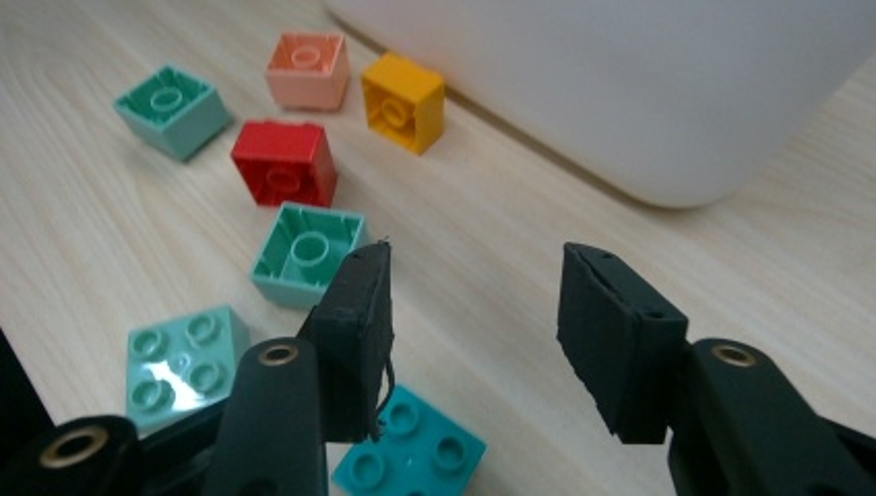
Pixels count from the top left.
### Estimate depth: the yellow brick at pixel 401,100. Round it.
Approx. 7 in.

### Compare the depth of the pink brick at pixel 306,69 and the teal brick at pixel 414,459; which is closer to the camera?
The teal brick.

### Okay, the red brick at pixel 286,162 versus the pale green brick at pixel 184,362: which one's closer to the camera?
The pale green brick.

### Can the hand, opened 3.3 in, get around the yellow brick at pixel 401,100? Reply YES or NO.
YES.

